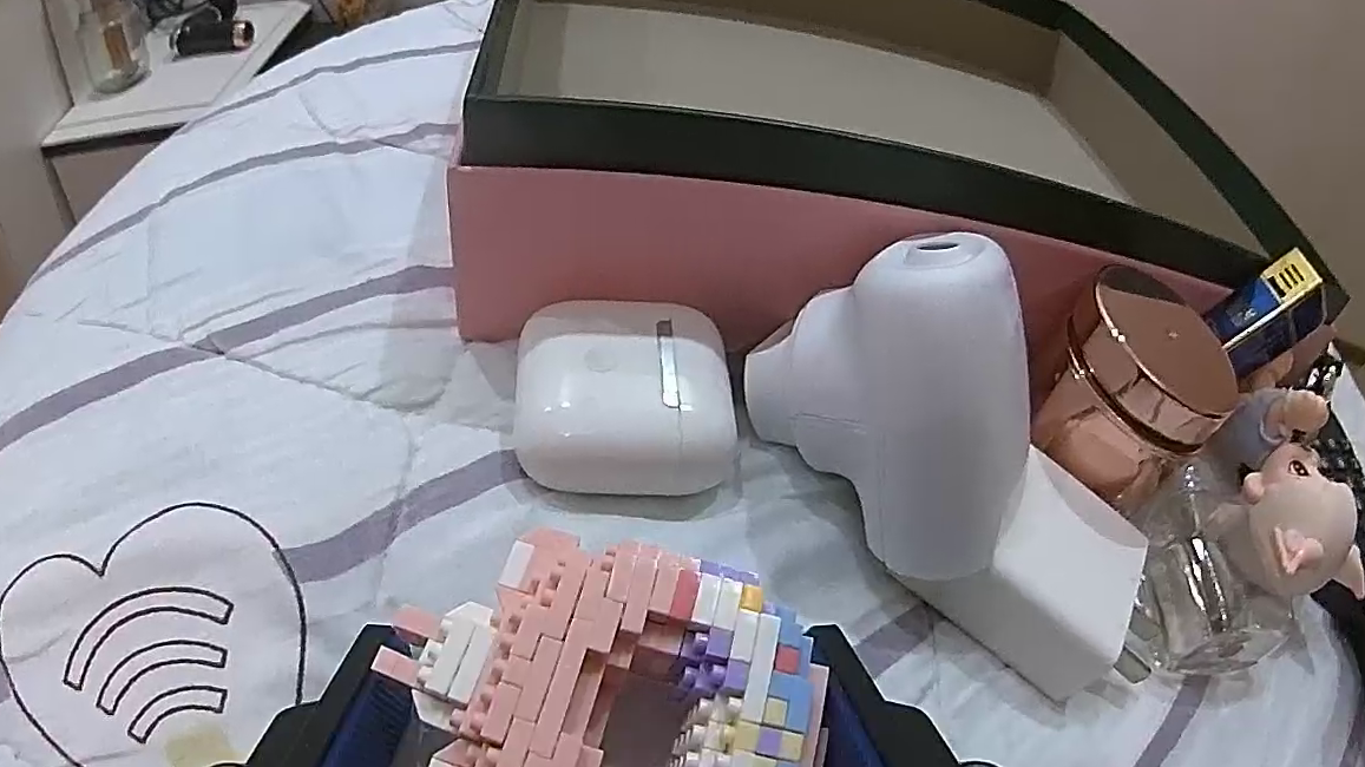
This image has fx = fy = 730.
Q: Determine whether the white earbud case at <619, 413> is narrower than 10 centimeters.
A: Yep.
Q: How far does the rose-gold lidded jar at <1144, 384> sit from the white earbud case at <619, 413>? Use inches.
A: Somewhere around 4.2 inches.
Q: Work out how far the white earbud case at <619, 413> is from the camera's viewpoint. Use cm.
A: Looks like 13.3 centimeters.
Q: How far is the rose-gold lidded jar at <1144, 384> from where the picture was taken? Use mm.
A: 115 millimeters or so.
